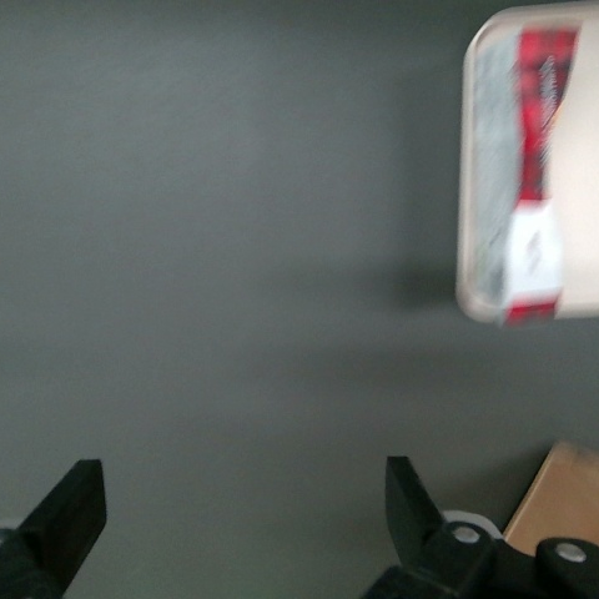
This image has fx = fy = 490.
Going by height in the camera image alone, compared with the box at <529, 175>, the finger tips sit lower.
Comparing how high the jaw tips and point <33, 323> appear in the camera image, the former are lower.
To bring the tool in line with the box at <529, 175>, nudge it right.
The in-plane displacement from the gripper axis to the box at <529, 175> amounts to 0.20 m to the right and 0.11 m up.
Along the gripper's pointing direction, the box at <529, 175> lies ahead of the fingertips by 0.20 m.
